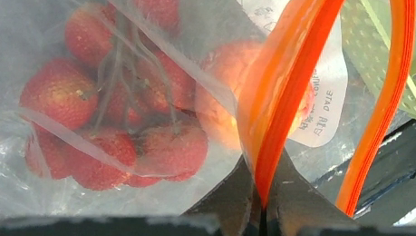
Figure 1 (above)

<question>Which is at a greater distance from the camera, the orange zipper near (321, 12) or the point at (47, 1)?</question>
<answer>the point at (47, 1)</answer>
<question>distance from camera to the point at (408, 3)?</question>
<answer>~13.5 centimetres</answer>
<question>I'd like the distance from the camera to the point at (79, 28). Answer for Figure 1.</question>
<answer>~26.8 centimetres</answer>
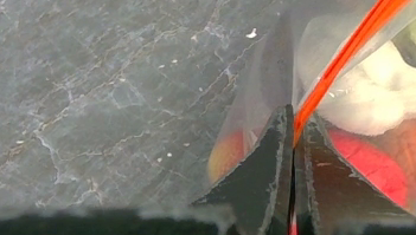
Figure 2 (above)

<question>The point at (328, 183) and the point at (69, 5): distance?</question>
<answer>~38.3 centimetres</answer>
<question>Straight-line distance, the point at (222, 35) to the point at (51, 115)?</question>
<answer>~13.7 centimetres</answer>
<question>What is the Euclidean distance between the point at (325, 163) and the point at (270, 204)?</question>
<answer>~2.3 centimetres</answer>
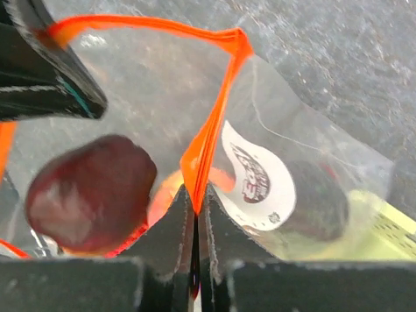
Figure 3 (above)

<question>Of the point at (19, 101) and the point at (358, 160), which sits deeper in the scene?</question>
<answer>the point at (358, 160)</answer>
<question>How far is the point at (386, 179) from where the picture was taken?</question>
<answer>~41.2 centimetres</answer>
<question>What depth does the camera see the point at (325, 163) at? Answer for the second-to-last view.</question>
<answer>~10.3 centimetres</answer>
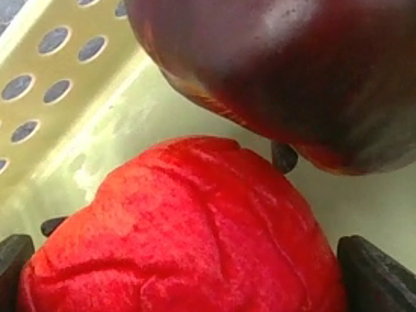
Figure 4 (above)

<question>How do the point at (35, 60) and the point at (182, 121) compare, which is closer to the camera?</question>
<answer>the point at (35, 60)</answer>
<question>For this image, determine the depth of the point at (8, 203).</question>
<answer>~19.6 centimetres</answer>
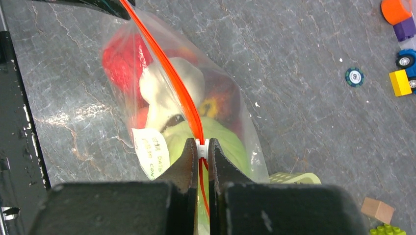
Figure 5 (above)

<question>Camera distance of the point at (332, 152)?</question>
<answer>~39.2 centimetres</answer>
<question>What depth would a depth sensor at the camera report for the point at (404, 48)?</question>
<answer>~44.8 centimetres</answer>
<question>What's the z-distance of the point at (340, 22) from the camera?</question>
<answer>~42.7 centimetres</answer>
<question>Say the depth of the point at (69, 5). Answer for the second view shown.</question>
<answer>~43.6 centimetres</answer>
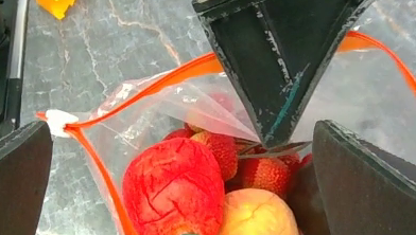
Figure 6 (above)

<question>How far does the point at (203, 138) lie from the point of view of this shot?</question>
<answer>~31.4 centimetres</answer>
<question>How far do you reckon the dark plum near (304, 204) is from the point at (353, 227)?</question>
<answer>~20.1 centimetres</answer>
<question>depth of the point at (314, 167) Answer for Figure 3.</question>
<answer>~41.1 centimetres</answer>
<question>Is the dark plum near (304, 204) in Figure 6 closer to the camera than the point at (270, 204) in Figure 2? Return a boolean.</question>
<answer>false</answer>
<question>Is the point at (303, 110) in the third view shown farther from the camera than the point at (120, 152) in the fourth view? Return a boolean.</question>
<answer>true</answer>
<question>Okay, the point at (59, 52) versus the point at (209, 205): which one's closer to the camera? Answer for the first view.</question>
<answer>the point at (209, 205)</answer>
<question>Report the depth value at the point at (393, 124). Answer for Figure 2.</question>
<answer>~19.8 centimetres</answer>
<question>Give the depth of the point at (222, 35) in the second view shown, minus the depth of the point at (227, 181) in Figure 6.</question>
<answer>7.4 centimetres</answer>
